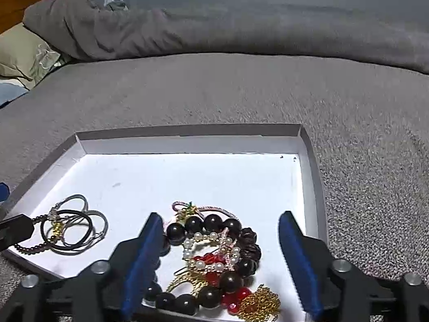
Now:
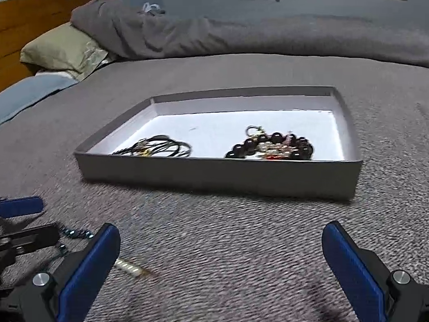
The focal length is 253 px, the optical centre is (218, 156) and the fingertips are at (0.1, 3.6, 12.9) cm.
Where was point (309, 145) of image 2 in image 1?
[256, 248]
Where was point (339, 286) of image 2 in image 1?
out of view
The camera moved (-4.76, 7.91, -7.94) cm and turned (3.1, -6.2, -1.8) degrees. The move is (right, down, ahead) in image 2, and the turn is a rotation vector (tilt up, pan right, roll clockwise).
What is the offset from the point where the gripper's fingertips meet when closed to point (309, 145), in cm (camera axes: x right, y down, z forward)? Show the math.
Same point in image 1: (256, 248)
Lens distortion: small
Without the rotation = (256, 248) rotated by (-3.1, 6.2, 1.8) degrees = (282, 268)
Disparity in y = 268 - 145 = 123 px
Pixels from centre = 268 - 156 = 112 px
Depth = (focal length · move down - pixels from centre · move ahead) / disparity = (253 · 7.91 - 112 · (-7.94)) / 123 = (2001.23 - (-889.28)) / 123 = 2890.51 / 123 = 23.5 cm
Right of the camera ≈ 8.9 cm
Down from the camera ≈ -1.1 cm
From the fingertips = (right, down, depth) - fingertips = (8.9, -1.1, 23.5) - (0.1, 3.6, 12.9) = (8.8, -4.7, 10.6) cm
Would closing now pinch that exact spot? no
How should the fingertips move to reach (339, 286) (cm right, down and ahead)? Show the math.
Same point in image 1: out of view, so can't triangulate
Depth ≈ 12.0 cm
Right of the camera ≈ 7.0 cm
Down from the camera ≈ 7.6 cm
From the fingertips = (right, down, depth) - fingertips = (7.0, 7.6, 12.0) - (0.1, 3.6, 12.9) = (6.9, 4.0, -0.9) cm
Would closing now pinch that exact spot? no
